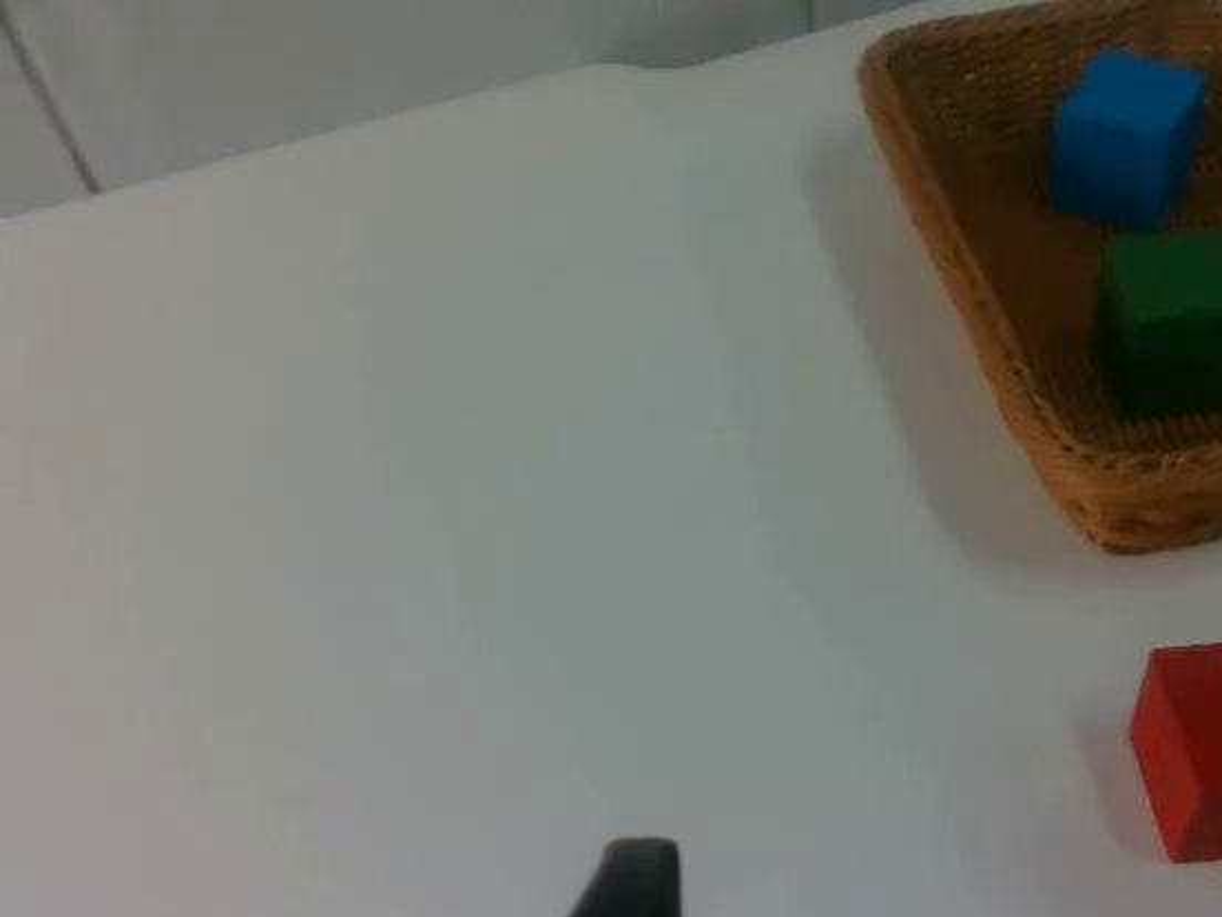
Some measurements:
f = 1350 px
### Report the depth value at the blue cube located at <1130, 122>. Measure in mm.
566 mm.

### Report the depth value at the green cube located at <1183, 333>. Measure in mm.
494 mm.

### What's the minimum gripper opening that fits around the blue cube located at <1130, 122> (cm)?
6.4 cm.

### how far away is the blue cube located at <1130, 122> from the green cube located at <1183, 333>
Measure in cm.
12.2 cm.

